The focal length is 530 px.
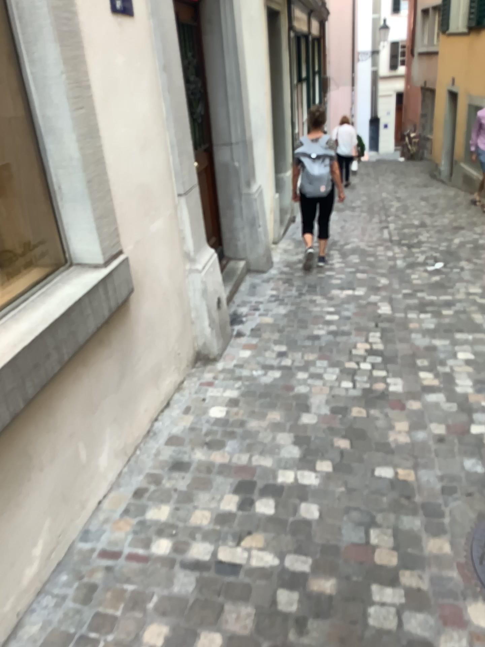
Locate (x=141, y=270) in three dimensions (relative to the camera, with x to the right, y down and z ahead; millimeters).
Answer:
(-494, -227, 2607)

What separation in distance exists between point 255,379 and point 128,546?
142 cm

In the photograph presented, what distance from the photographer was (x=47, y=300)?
191 centimetres

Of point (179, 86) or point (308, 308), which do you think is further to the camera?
point (308, 308)

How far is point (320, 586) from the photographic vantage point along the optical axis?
177cm

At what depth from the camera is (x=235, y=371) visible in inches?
130

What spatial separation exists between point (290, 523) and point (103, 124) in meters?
1.79

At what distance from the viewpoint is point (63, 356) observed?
1.87 meters

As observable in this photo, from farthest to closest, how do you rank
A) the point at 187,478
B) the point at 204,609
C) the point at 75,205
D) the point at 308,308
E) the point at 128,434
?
the point at 308,308
the point at 128,434
the point at 187,478
the point at 75,205
the point at 204,609

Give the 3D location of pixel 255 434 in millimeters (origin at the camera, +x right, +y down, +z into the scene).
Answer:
(69, 593, 2645)

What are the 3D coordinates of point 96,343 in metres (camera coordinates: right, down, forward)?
(-0.59, 0.11, 2.15)

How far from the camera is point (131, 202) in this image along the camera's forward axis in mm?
2498

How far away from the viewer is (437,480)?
228cm

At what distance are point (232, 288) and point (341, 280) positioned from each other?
3.34ft

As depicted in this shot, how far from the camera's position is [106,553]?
1.93m

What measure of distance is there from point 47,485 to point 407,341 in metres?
2.58

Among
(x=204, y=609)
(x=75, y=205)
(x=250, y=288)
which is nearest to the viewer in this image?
(x=204, y=609)

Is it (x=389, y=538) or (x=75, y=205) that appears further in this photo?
(x=75, y=205)

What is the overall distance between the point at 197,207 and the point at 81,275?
1424 millimetres

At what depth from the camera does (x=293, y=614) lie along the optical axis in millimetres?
1678

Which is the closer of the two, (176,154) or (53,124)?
(53,124)

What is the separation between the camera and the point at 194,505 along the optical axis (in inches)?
85.0

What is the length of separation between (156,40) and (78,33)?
84cm
